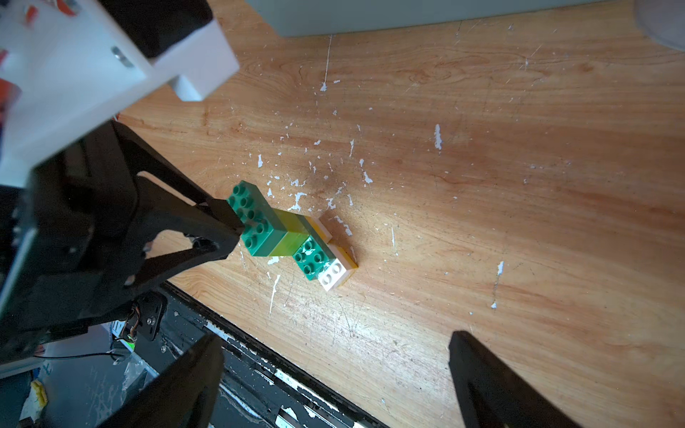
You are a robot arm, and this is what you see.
Along the camera's viewing axis, how much farther is pixel (x=50, y=414) than pixel (x=376, y=168), in centimeters? Answer in a sentence.
The gap is 23.2 cm.
Estimate the real-world distance between pixel (x=545, y=357) and pixel (x=414, y=411). Give it in centimeters. Answer in a sentence.
It comes to 12.8 cm.
What distance separates pixel (x=287, y=204) from the camera, in centimeters? Tell me briefly.
34.1 cm, roughly.
What depth does the camera see pixel (x=545, y=357) at, in centimeters? Answer in a sentence.
That's 20.5 cm.
